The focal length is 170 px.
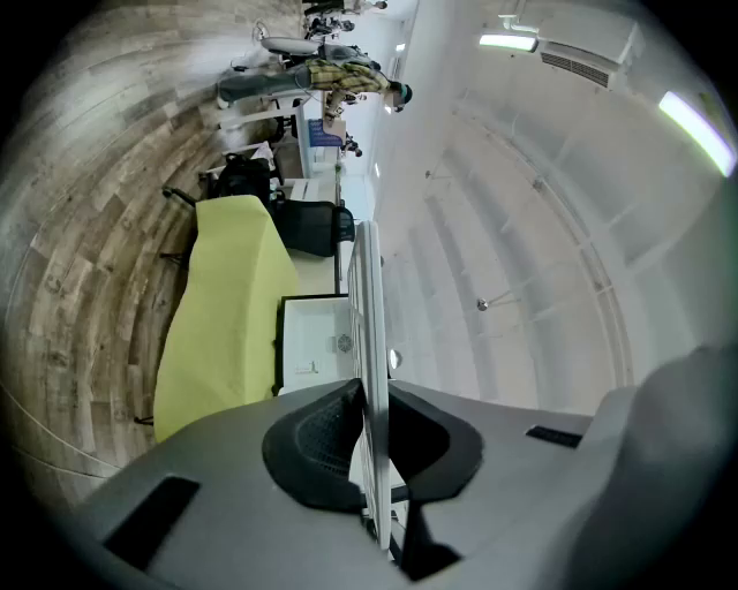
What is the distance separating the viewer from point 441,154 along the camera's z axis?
3277mm

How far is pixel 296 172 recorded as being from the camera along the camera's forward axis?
1536 mm

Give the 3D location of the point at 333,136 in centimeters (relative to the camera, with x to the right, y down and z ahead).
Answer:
(-33.6, -147.1, 126.6)

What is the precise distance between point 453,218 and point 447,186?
86.8 centimetres

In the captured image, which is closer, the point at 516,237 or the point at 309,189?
the point at 309,189

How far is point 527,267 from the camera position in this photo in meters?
1.97

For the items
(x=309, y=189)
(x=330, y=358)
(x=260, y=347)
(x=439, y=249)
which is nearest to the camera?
(x=260, y=347)

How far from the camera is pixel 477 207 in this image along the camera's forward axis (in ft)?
9.11

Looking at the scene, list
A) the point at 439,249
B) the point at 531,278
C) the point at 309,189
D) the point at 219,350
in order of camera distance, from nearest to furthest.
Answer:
the point at 219,350, the point at 309,189, the point at 531,278, the point at 439,249

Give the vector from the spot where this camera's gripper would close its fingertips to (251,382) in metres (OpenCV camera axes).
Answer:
(-0.390, 0.230, 0.354)

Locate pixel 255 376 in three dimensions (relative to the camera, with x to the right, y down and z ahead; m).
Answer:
(-0.386, 0.276, 0.492)

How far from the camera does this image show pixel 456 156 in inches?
121.18

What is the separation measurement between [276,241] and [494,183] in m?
3.62

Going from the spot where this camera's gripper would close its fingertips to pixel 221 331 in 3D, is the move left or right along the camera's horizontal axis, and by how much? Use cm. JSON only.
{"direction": "left", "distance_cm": 49.7}

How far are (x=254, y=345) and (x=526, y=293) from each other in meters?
3.01

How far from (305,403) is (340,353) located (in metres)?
0.88

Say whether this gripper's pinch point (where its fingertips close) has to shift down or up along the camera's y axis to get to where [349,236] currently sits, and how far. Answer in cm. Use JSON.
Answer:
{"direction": "up", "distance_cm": 50.2}

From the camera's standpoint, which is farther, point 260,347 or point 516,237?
point 516,237

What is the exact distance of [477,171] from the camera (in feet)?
8.82

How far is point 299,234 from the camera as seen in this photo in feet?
3.77

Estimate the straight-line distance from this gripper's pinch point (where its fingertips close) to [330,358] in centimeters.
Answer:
85.0

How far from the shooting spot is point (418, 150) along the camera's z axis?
346.4 centimetres

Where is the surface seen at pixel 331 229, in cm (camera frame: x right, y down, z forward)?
(-29.5, -49.8, 127.1)

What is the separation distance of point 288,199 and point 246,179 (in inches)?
17.81

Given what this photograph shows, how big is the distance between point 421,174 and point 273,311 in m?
4.61

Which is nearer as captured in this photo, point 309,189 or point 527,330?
point 309,189

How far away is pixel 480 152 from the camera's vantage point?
8.346ft
